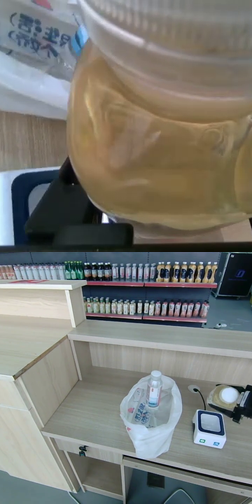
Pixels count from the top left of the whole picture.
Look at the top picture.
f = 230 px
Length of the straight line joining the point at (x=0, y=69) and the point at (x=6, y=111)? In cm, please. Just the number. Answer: 7.7
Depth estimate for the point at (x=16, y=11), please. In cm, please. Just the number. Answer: 33.3
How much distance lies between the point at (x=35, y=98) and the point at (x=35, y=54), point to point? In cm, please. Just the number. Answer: 12.6
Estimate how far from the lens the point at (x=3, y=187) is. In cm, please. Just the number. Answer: 19.8
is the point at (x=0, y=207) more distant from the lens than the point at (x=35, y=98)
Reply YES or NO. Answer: NO
